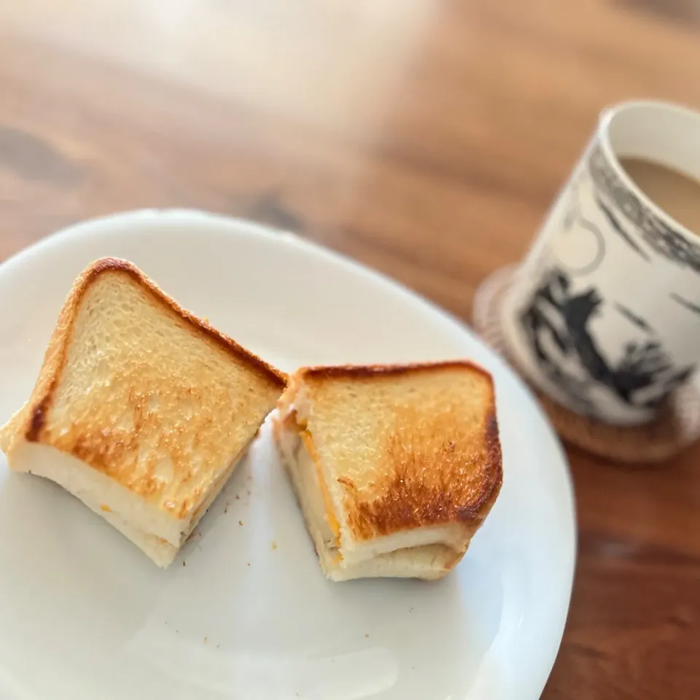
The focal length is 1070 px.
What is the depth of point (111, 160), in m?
0.415
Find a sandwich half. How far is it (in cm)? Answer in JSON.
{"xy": [391, 464], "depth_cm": 33.4}
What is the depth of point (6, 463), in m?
0.307
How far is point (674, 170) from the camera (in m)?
0.384
